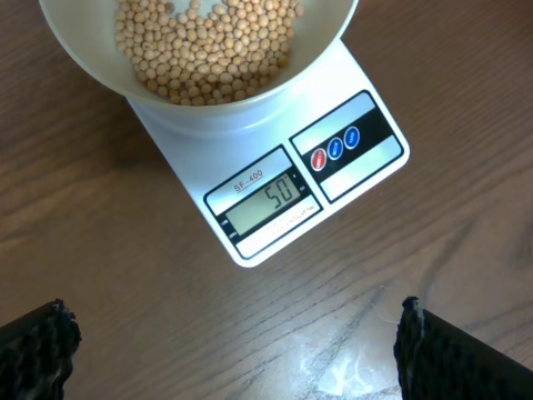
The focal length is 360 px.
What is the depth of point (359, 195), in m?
0.258
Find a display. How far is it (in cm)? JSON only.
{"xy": [279, 193], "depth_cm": 25.4}
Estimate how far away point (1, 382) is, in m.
0.073
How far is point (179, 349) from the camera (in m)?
0.263
